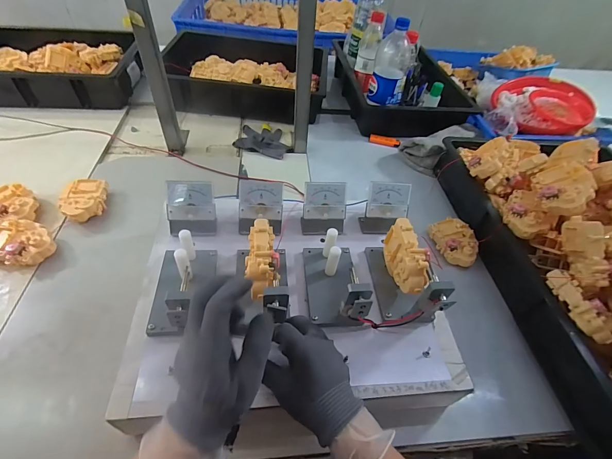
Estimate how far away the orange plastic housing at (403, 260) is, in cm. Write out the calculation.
Edge pixels: (388, 231), (424, 288)
True size ~ 8.8 cm
Size in the image = sqrt((424 - 388)**2 + (288 - 231)**2) = 67 px
Focal length ~ 320 px
Depth = focal length * true size / size in the image = 320 * 8.8 / 67 = 42.0 cm
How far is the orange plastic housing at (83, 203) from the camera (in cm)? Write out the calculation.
Edge pixels: (58, 200), (106, 200)
True size ~ 8.8 cm
Size in the image = 106 - 58 = 48 px
Depth = focal length * true size / size in the image = 320 * 8.8 / 48 = 58.7 cm
